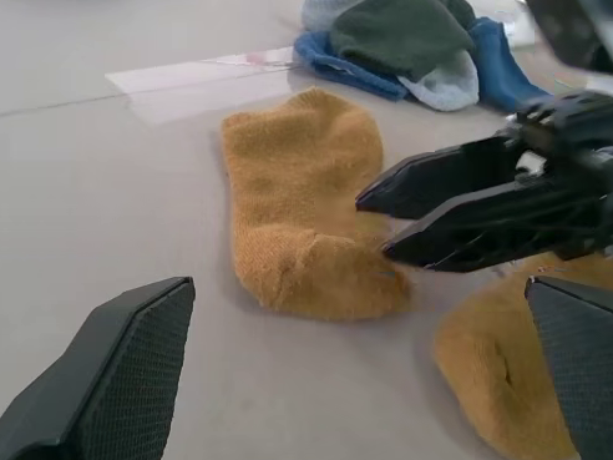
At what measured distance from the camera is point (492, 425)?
0.161 m

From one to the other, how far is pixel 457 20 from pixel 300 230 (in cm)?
29.7

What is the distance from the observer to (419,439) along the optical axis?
0.533 ft

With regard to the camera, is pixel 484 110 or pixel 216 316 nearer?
pixel 216 316

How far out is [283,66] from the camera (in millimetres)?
369

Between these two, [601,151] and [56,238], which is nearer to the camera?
[601,151]

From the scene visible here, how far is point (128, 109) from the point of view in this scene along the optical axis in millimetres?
279

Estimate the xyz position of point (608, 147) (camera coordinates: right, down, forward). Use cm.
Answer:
(10.5, -2.9, 16.8)

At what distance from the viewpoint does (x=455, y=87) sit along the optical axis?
0.381 metres

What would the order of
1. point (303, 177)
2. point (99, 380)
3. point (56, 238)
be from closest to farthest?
point (99, 380) → point (56, 238) → point (303, 177)

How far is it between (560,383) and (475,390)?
0.273 feet

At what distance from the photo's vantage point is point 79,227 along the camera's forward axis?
20.2 centimetres

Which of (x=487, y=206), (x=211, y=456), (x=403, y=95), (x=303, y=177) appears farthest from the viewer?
(x=403, y=95)

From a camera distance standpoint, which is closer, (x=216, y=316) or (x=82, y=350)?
(x=82, y=350)

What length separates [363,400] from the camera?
169 millimetres

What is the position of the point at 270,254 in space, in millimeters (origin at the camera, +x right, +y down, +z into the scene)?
(-13, 10, 190)

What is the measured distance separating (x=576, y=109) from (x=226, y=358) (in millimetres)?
154

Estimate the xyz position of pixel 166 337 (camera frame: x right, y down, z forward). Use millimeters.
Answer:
(-25, 19, 87)

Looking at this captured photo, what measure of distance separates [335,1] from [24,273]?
32.9 centimetres

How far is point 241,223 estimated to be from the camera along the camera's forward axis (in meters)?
0.214

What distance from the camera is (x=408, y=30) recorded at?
0.379m

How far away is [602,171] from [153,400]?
156 millimetres

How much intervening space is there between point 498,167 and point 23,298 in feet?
0.646
